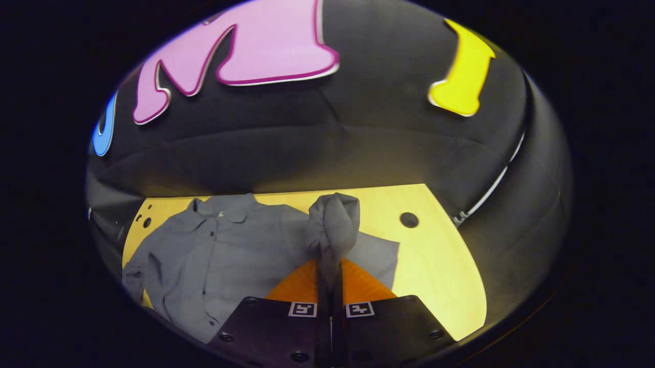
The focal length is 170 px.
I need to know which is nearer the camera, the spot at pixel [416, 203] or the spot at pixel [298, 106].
the spot at pixel [298, 106]
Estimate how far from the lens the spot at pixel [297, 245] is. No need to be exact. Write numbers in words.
thirty centimetres
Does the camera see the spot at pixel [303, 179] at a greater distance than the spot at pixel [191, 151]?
yes
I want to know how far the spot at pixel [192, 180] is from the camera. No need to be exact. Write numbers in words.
thirty-one centimetres
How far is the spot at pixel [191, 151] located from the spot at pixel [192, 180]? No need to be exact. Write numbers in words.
thirteen centimetres
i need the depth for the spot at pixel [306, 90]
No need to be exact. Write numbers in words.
eighteen centimetres
